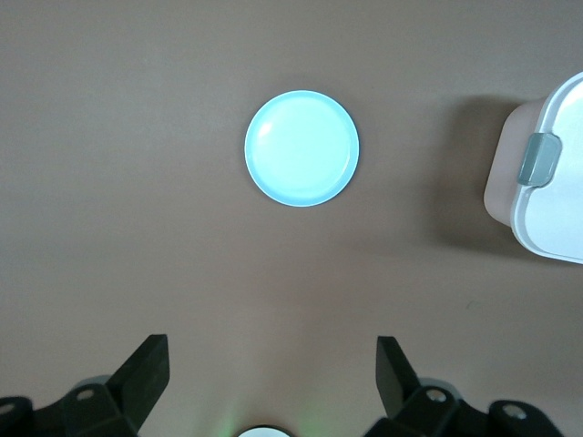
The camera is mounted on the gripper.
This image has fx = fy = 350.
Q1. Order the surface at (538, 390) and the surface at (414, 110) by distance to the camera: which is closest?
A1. surface at (414, 110)

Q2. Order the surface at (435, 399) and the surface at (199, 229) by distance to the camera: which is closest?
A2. surface at (435, 399)

